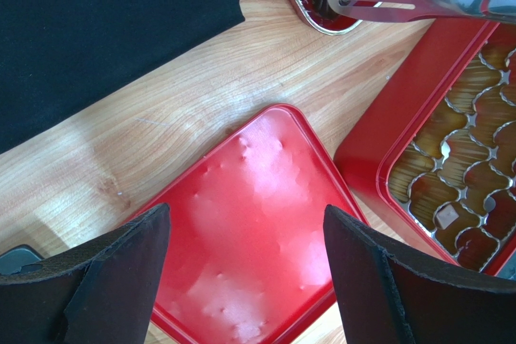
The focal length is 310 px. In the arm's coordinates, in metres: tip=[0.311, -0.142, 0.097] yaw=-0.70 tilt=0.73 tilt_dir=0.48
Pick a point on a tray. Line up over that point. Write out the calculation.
Tray: pixel (450, 173)
Spot straight below the gripper: (209, 176)
Offset right in the picture ≈ 0.209 m
Offset up in the picture ≈ -0.006 m
Picture right, in the arm's axes = (cos(yaw), sin(yaw)) = (cos(-0.70), sin(-0.70)) = (0.765, -0.644)
Picture up, in the arm's axes = (-sin(yaw), cos(yaw)) = (0.644, 0.765)
Move = offset right × picture right + offset up × picture up = 0.209 × (0.765, -0.644) + (-0.006) × (0.644, 0.765) = (0.156, -0.139) m
Goal = tip + move = (0.311, -0.142) + (0.156, -0.139) = (0.467, -0.281) m
Distance to move = √(0.156² + (-0.139)²) = 0.209 m
Lined up before the move (within 0.02 m)? 0.209 ≥ 0.02, so no
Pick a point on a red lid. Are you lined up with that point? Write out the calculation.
Red lid: pixel (246, 287)
Spot straight below the gripper: (209, 176)
Offset right in the picture ≈ 0.031 m
Offset up in the picture ≈ -0.101 m
Picture right, in the arm's axes = (cos(yaw), sin(yaw)) = (cos(-0.70), sin(-0.70)) = (0.765, -0.644)
Picture up, in the arm's axes = (-sin(yaw), cos(yaw)) = (0.644, 0.765)
Move = offset right × picture right + offset up × picture up = 0.031 × (0.765, -0.644) + (-0.101) × (0.644, 0.765) = (-0.041, -0.097) m
Goal = tip + move = (0.311, -0.142) + (-0.041, -0.097) = (0.270, -0.239) m
Distance to move = √((-0.041)² + (-0.097)²) = 0.105 m
Lined up (within 0.02 m)? 0.105 ≥ 0.02, so no
